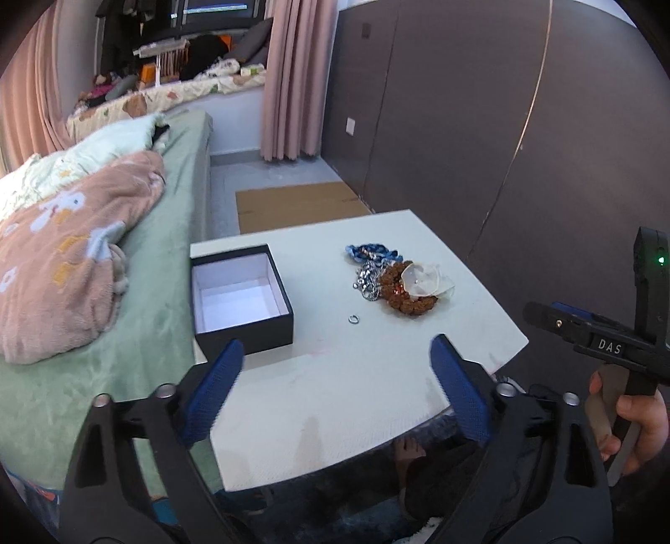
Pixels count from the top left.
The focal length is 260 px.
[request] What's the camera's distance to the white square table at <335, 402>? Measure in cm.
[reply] 24.8
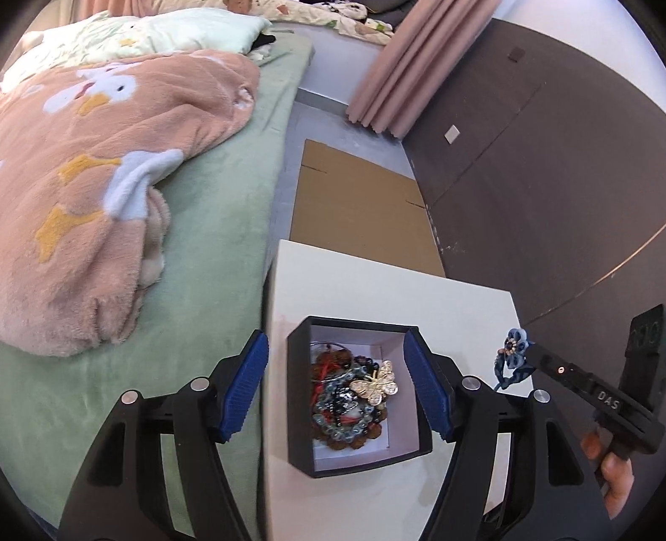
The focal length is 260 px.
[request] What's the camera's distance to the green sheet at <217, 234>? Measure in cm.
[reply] 25.7
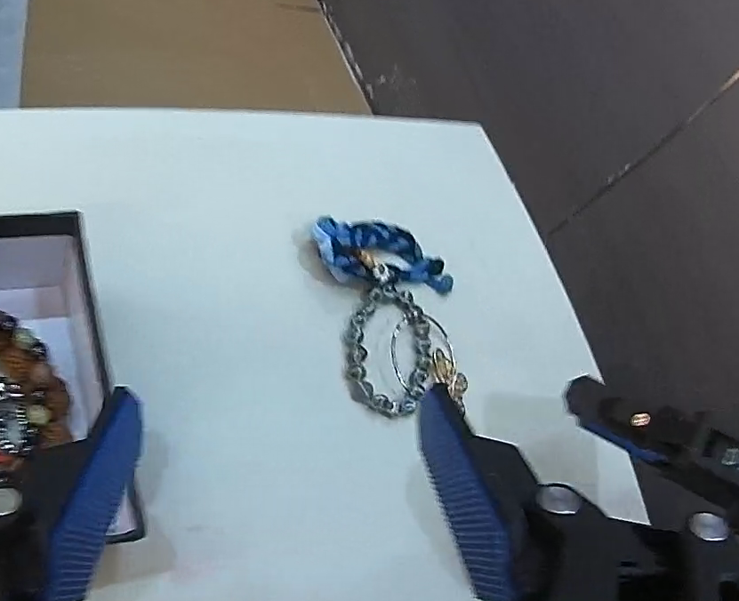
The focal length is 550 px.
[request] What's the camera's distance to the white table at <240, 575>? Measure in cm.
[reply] 20.8
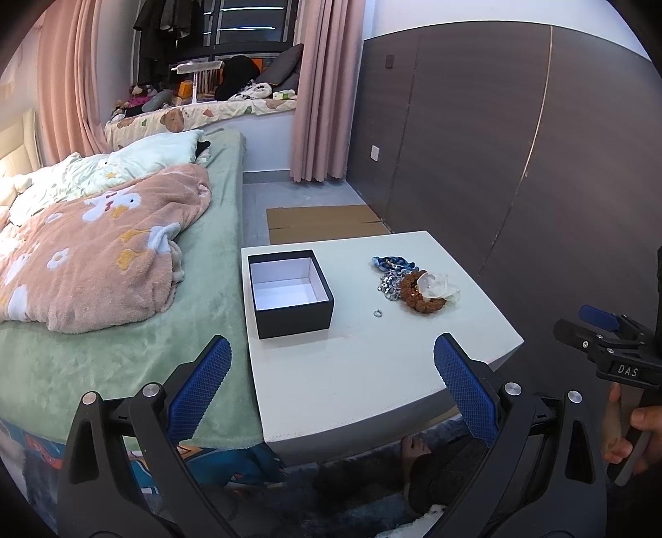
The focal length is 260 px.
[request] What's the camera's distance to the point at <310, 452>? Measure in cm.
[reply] 34.9
